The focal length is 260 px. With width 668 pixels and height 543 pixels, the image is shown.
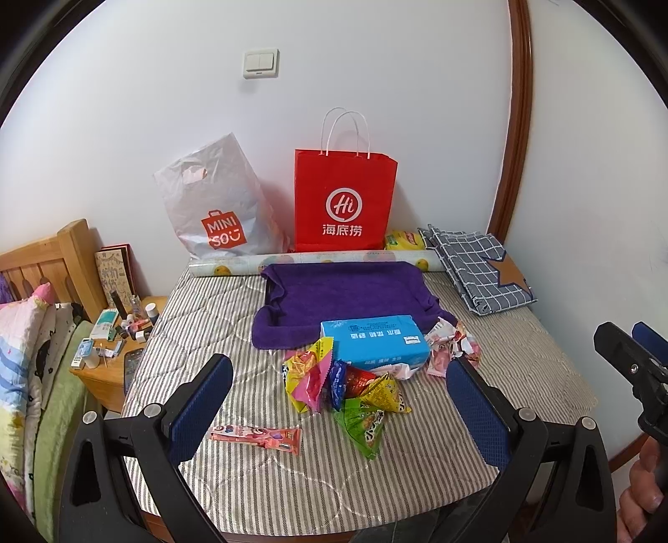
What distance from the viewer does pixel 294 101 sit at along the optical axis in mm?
527

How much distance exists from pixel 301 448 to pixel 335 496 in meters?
0.079

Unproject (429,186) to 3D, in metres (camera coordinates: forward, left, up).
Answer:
(0.712, -0.277, 0.301)

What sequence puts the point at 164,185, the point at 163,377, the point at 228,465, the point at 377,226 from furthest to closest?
1. the point at 377,226
2. the point at 164,185
3. the point at 163,377
4. the point at 228,465

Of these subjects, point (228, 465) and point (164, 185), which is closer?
point (228, 465)

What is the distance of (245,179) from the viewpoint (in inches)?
18.77

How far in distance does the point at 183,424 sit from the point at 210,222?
548mm

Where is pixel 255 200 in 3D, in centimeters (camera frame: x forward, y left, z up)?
(51.2, 18.1, 18.1)

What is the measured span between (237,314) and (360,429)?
32.5 centimetres

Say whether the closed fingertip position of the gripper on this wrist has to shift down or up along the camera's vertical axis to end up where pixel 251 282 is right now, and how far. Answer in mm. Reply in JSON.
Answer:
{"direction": "up", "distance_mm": 38}

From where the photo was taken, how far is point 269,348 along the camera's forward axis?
410 millimetres

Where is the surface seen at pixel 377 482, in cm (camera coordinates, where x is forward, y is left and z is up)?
(24.3, -4.6, -24.1)

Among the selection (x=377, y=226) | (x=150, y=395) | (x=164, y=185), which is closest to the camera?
(x=150, y=395)

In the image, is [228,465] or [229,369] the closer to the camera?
[229,369]

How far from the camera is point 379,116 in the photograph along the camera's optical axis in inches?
22.85

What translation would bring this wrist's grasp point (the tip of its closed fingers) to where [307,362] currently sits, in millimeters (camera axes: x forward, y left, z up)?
(189, 40, -66)

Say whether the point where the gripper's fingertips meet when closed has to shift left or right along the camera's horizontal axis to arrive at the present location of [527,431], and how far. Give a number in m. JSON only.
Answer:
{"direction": "right", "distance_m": 0.059}

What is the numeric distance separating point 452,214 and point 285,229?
542mm

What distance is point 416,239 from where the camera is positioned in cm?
73.6

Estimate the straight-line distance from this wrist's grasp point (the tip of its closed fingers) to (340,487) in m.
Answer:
0.232

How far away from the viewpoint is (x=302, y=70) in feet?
1.573

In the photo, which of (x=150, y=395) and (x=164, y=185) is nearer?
(x=150, y=395)

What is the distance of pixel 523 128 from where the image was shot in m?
0.567

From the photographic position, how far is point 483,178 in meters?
0.714

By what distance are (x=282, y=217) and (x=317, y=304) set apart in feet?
1.043

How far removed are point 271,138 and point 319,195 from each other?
0.717 ft

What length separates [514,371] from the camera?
0.389m
